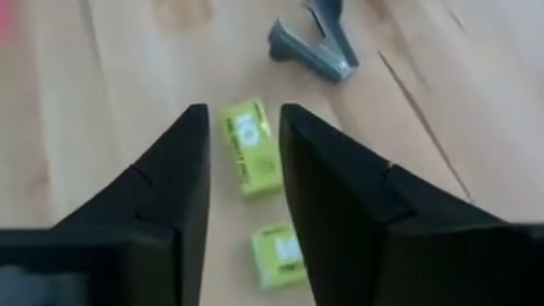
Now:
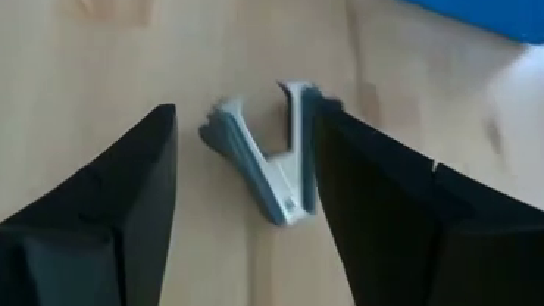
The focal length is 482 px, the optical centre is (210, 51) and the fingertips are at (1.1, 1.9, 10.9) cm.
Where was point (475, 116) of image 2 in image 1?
out of view
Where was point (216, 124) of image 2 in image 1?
[276, 41]
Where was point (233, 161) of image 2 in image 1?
[296, 58]
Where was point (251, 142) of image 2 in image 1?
[301, 41]
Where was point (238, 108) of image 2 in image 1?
[284, 25]
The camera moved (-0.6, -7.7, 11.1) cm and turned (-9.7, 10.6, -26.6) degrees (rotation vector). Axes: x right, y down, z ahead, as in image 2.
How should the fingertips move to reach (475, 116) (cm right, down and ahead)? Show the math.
In image 1: out of view, so can't triangulate
Estimated depth: about 23.4 cm
Right of the camera = (x - centre x) * depth / focal length = (475 - 210) * 23.4 / 482 = 12.9 cm
Down from the camera = (y - centre y) * depth / focal length = (116 - 51) * 23.4 / 482 = 3.2 cm
Offset = (right, down, depth) - fingertips = (12.9, 3.2, 23.4) - (1.1, 1.9, 10.9) = (11.8, 1.3, 12.5) cm
Between the fingers? no
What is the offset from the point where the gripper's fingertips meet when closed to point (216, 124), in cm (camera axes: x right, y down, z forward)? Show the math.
In image 1: (276, 41)
Lens distortion: small
Corrected for the turn = (276, 41) rotated by (9.7, -10.6, 26.6) degrees = (206, -28)
Disparity in y = -28 - 124 = -152 px
Pixels from centre = -28 - 51 = -79 px
Depth = (focal length * move down - pixels from centre * move ahead) / disparity = (482 * (-7.7) - (-79) * 11.1) / (-152) = (-3711.4 - (-876.9)) / (-152) = -2834.5 / (-152) = 18.6 cm
Right of the camera = (x - centre x) * depth / focal length = (216 - 210) * 18.6 / 482 = 0.2 cm
Down from the camera = (y - centre y) * depth / focal length = (124 - 51) * 18.6 / 482 = 2.8 cm
Offset = (right, down, depth) - fingertips = (0.2, 2.8, 18.6) - (1.1, 1.9, 10.9) = (-0.9, 0.9, 7.7) cm
Between the fingers? no
